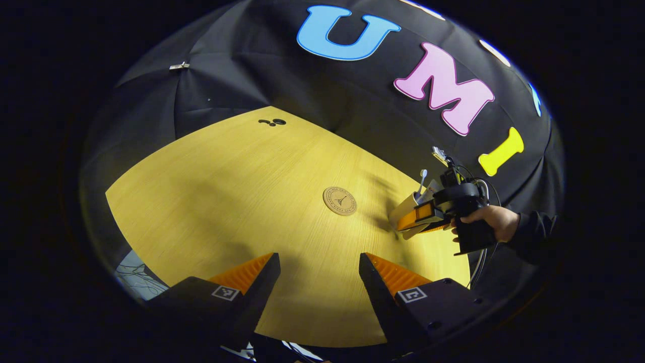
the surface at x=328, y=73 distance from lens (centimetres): 45.7
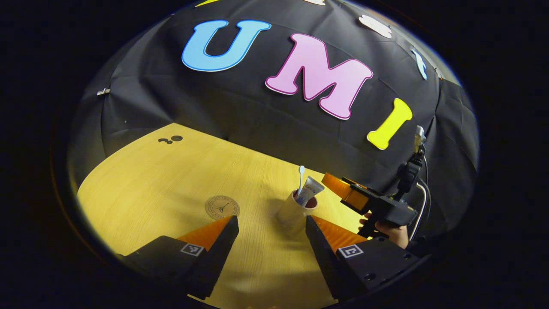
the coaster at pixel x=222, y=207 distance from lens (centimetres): 32.6
